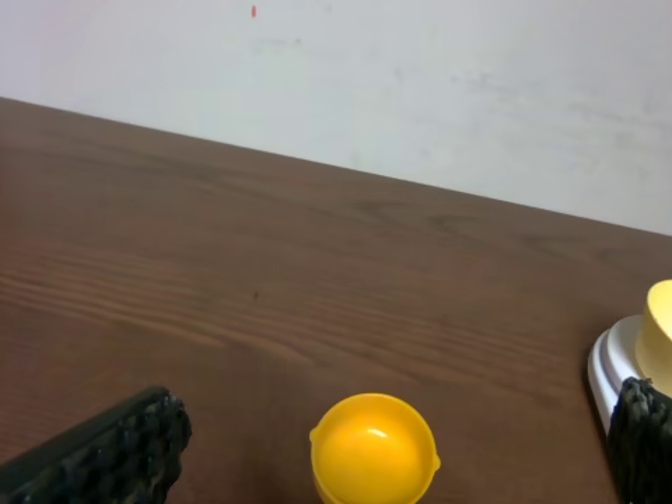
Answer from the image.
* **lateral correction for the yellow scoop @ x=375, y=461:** Left: 0.014 m.
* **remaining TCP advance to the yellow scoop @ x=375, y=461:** 0.104 m.
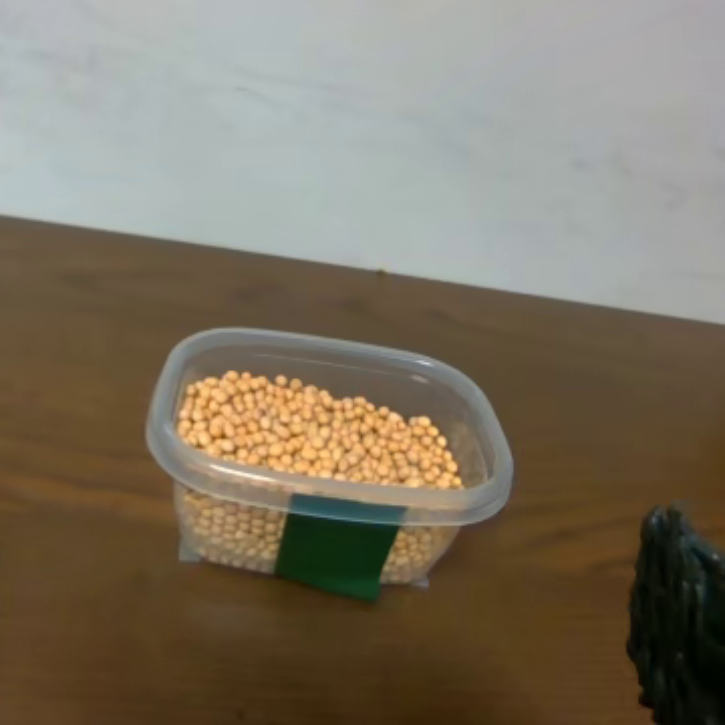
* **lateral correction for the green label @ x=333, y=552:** Right: 0.016 m.
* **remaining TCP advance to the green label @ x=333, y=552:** 0.145 m.
